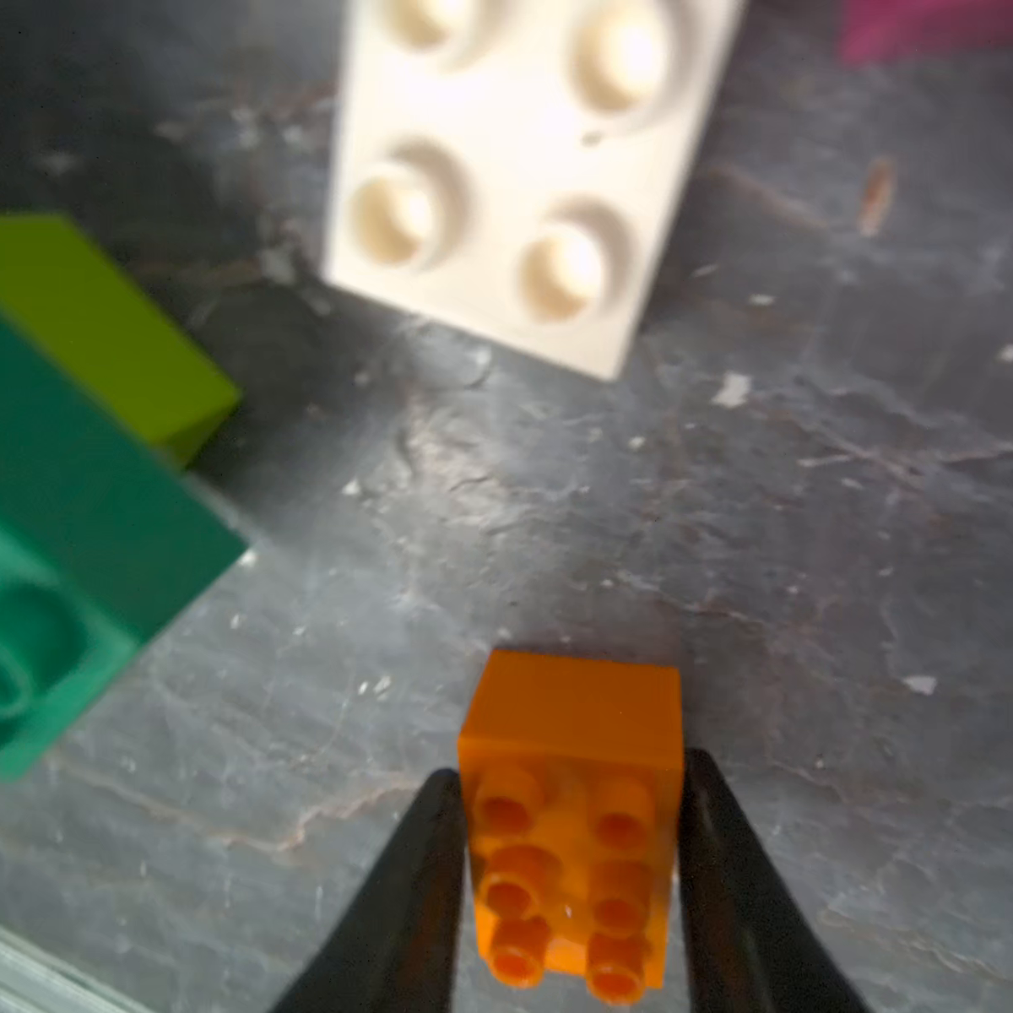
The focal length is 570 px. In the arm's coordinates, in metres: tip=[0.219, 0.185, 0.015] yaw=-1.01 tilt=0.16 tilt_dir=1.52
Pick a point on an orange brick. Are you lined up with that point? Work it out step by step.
Orange brick: at (573, 728)
Spot straight below the gripper: (563, 813)
Gap right in the image ≈ 0.002 m
Gap up in the image ≈ 0.021 m
Image right, in the arm's axes = (cos(yaw), sin(yaw)) = (cos(-1.01), sin(-1.01)) = (0.532, -0.847)
Image up, in the arm's axes = (-sin(yaw), cos(yaw)) = (0.847, 0.532)
Move = gap right * image right + gap up * image up = 0.002 * (0.532, -0.847) + 0.021 * (0.847, 0.532) = (0.019, 0.009) m
New position = tip + move = (0.219, 0.185) + (0.019, 0.009) = (0.238, 0.194) m
Length of the move = sqrt(0.019^2 + 0.009^2) = 0.021 m
Lined up (within 0.02 m)? 0.021 >= 0.02, so no
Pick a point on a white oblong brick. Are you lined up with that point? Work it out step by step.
White oblong brick: at (517, 176)
Spot straight below the gripper: (563, 813)
Gap right in the image ≈ -0.004 m
Gap up in the image ≈ 0.088 m
Image right, in the arm's axes = (cos(yaw), sin(yaw)) = (cos(-1.01), sin(-1.01)) = (0.532, -0.847)
Image up, in the arm's axes = (-sin(yaw), cos(yaw)) = (0.847, 0.532)
Move = gap right * image right + gap up * image up = -0.004 * (0.532, -0.847) + 0.088 * (0.847, 0.532) = (0.072, 0.050) m
New position = tip + move = (0.219, 0.185) + (0.072, 0.050) = (0.291, 0.235) m
Length of the move = sqrt(0.072^2 + 0.050^2) = 0.088 m
Lined up (within 0.02 m)? 0.088 >= 0.02, so no
